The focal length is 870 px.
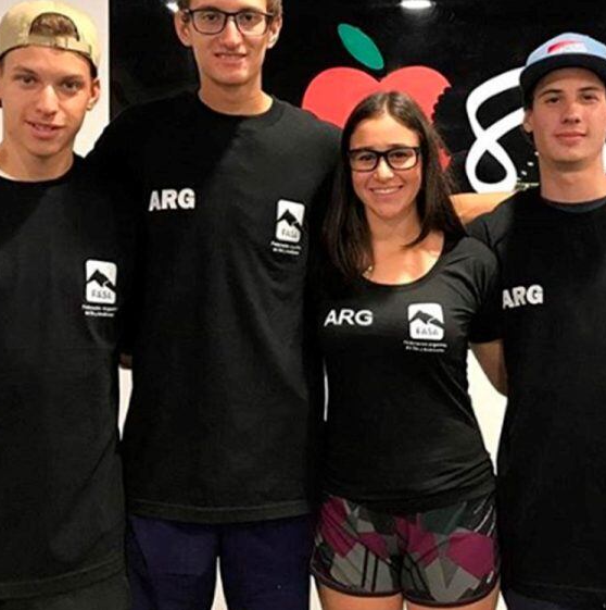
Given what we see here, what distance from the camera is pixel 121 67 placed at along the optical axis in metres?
2.56

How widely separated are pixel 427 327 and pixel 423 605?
55cm

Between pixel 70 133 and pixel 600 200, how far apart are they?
104 centimetres

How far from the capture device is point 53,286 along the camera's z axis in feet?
5.21

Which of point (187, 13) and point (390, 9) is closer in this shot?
point (187, 13)

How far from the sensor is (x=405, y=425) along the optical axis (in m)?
1.70

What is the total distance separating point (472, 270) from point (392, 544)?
562mm

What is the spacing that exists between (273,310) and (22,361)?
1.59ft

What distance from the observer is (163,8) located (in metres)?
2.56

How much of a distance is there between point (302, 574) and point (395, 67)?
60.1 inches

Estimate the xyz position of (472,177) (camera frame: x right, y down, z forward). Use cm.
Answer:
(52, -39, 266)

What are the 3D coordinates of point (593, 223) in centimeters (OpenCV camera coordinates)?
(57, -16, 172)

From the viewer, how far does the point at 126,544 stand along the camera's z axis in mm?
1775

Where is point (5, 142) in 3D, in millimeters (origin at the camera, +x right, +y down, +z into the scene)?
(-567, -309, 1654)

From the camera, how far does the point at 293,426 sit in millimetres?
1758

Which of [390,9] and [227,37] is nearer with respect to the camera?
[227,37]

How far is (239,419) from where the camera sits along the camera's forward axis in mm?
1712

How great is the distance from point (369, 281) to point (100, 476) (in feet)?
2.10

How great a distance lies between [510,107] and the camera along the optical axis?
8.68 feet

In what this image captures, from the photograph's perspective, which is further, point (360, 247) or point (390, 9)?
point (390, 9)

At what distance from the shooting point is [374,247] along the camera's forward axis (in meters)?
1.82
